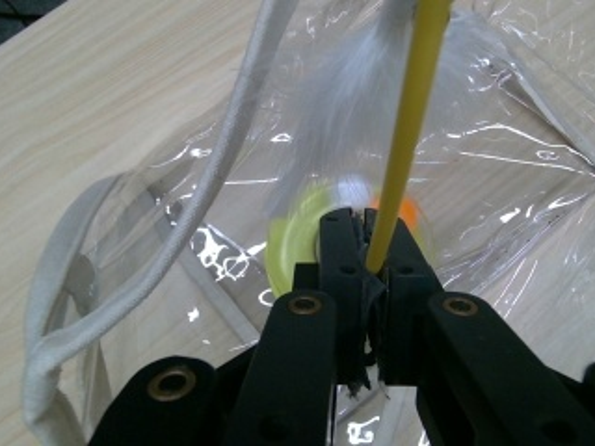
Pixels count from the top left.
Camera-wise, the point at (173, 205) or the point at (348, 300), which is closer?
Answer:
the point at (348, 300)
depth of the point at (590, 333)
Answer:
233mm
What's the range from the camera to the point at (181, 190)?
Answer:
276mm
How far is the point at (257, 290) from me, looking through this camera?
Answer:
257mm
Check whether the distance from the camera to the point at (218, 93) is below 200mm. (yes/no)
Answer:
no
